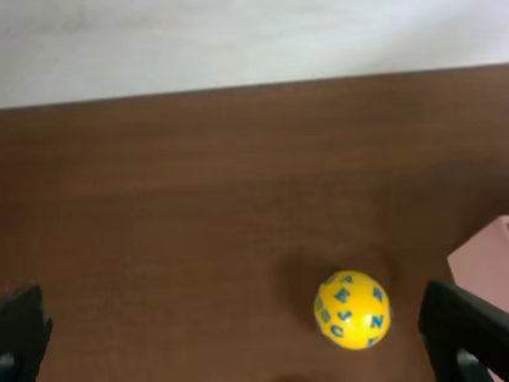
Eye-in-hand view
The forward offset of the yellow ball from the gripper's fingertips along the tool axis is 17 cm.
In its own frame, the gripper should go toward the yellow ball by 9 cm right and 18 cm down.
